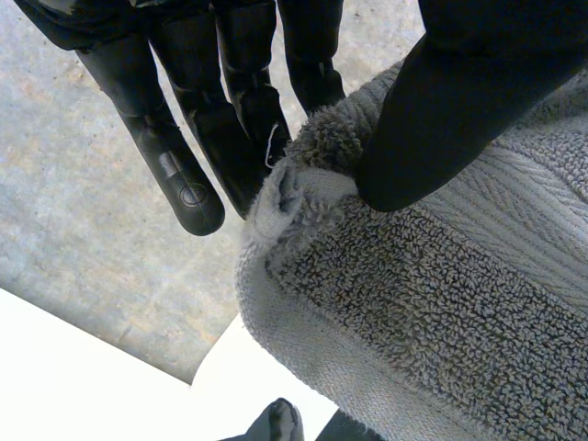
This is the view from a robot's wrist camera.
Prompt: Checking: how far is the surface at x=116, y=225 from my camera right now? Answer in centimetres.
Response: 55.5 cm.

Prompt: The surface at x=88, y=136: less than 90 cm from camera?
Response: Yes.

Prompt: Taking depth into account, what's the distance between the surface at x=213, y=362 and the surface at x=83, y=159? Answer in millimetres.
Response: 373 mm.

